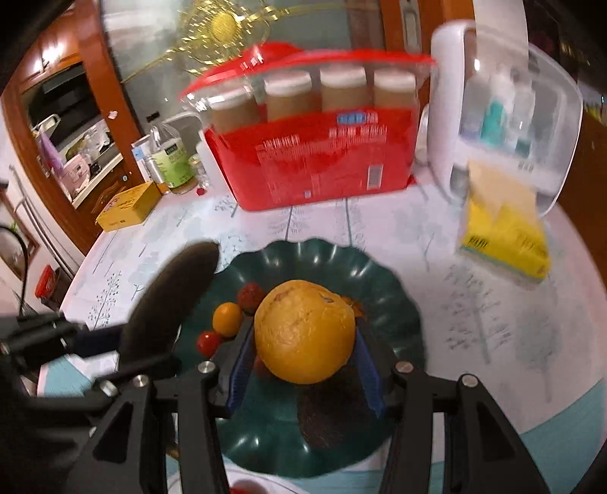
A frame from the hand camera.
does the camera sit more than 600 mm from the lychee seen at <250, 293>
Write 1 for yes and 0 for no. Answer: 0
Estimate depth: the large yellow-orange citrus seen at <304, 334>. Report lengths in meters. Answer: Somewhere near 0.101 m.
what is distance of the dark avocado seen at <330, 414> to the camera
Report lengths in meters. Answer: I'd estimate 0.128 m.
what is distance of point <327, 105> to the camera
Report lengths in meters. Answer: 0.226 m.
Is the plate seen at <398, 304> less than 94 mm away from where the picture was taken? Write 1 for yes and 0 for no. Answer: 0
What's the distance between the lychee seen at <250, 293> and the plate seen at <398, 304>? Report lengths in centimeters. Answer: Roughly 14.5 cm.
